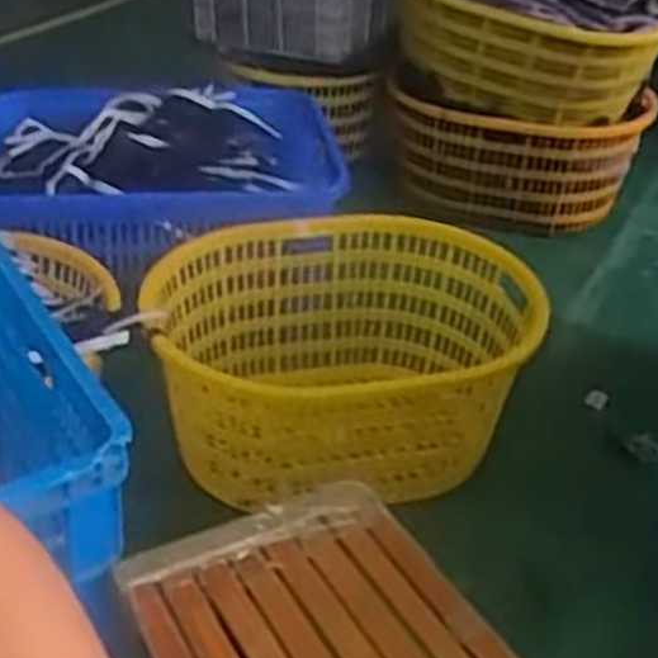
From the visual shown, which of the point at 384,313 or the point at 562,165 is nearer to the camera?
the point at 384,313

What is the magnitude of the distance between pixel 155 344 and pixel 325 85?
112.1cm

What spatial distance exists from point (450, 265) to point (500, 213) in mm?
711

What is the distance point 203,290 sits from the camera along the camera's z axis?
167.2 cm

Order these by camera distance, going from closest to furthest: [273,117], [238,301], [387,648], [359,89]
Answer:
[387,648] → [238,301] → [273,117] → [359,89]

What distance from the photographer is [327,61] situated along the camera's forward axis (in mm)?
2256

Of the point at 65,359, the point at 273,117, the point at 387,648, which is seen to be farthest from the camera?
the point at 273,117

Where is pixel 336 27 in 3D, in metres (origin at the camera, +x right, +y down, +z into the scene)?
(0.019, -0.703, 2.229)

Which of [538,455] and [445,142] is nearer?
[538,455]

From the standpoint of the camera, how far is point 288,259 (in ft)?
5.519

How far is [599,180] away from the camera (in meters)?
2.368

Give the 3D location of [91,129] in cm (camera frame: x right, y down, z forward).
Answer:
(-43.3, -36.4, 173.9)

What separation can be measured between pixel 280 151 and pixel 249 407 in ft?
2.209

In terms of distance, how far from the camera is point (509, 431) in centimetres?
194.2

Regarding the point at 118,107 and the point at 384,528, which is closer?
the point at 384,528

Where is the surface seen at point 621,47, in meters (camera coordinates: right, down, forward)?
(0.633, -0.610, 2.110)

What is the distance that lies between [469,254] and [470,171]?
2.253 feet

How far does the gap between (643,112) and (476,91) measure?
1.391 feet

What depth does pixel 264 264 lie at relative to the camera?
1676 millimetres

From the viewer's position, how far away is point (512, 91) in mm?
2197

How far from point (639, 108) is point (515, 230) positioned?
0.405 m

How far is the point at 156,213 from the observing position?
1700mm

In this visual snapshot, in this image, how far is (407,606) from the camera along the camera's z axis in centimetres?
76.6
